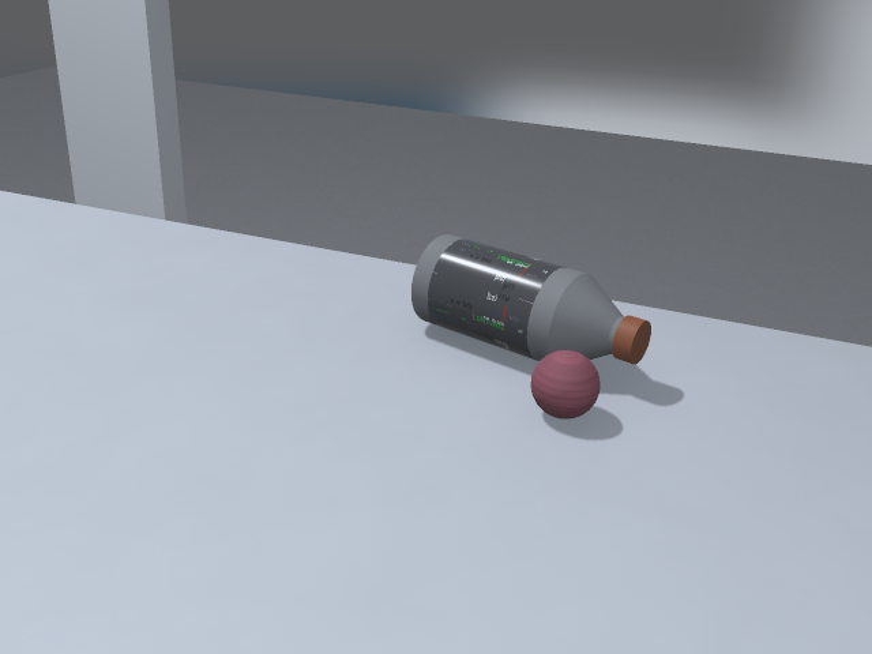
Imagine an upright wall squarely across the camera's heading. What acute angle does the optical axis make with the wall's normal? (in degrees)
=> 25°
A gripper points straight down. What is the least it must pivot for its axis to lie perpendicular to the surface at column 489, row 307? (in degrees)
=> 78°
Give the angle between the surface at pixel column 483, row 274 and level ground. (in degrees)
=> 43°
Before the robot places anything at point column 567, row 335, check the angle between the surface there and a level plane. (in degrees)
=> 86°
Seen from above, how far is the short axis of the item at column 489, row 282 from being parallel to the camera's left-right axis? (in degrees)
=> 54°
